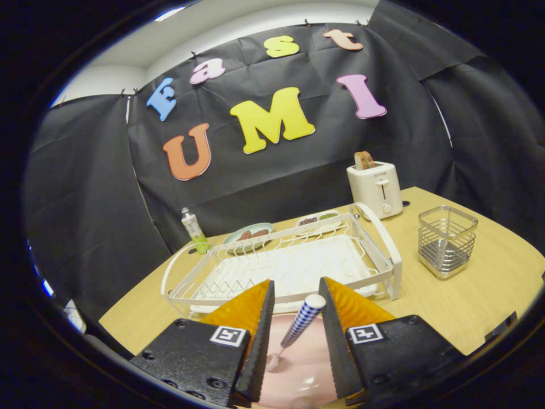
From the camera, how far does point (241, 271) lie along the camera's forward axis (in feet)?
1.421

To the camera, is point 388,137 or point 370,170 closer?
point 370,170

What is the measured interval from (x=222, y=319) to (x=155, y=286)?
1.951ft

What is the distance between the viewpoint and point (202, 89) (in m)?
0.763

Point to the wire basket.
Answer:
(447,242)

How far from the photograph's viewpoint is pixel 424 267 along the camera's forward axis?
219mm

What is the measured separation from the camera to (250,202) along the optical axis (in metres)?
0.867

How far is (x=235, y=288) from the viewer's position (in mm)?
360

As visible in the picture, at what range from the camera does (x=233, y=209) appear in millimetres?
890

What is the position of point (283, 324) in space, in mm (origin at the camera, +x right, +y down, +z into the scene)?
(8, 200, 213)

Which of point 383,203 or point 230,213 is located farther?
point 230,213

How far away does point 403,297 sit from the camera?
7.09 inches

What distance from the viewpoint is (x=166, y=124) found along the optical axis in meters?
0.833

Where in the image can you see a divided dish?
[317, 217]

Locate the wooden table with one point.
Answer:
(495, 289)

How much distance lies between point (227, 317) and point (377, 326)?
0.269ft

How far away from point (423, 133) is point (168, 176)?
139.4cm

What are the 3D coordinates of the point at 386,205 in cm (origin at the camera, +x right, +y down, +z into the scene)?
(31.1, 0.3, 43.4)

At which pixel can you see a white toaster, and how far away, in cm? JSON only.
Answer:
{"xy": [375, 188], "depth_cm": 43.9}

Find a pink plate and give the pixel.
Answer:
(299, 363)

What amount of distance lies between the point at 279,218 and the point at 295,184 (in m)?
0.197

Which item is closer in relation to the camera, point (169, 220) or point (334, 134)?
point (334, 134)

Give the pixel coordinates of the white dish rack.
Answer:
[390,258]
